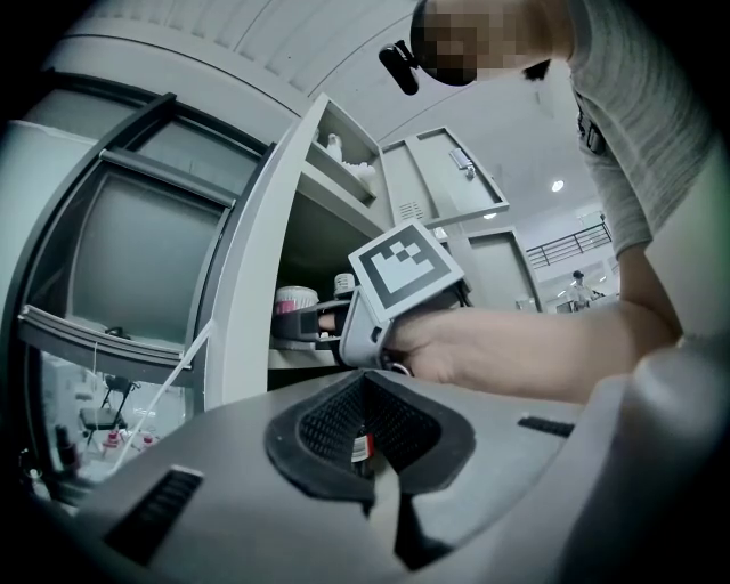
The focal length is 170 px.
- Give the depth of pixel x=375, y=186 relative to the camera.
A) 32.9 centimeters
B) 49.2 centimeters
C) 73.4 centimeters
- B) 49.2 centimeters
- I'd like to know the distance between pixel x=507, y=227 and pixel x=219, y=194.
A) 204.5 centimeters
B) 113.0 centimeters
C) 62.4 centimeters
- B) 113.0 centimeters
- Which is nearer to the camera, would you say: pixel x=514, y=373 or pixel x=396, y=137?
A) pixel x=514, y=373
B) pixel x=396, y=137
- A) pixel x=514, y=373
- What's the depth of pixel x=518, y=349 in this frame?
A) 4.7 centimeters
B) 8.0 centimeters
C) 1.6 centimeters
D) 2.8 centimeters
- B) 8.0 centimeters
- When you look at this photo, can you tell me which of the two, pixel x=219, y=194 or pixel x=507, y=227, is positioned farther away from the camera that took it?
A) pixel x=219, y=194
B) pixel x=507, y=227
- A) pixel x=219, y=194
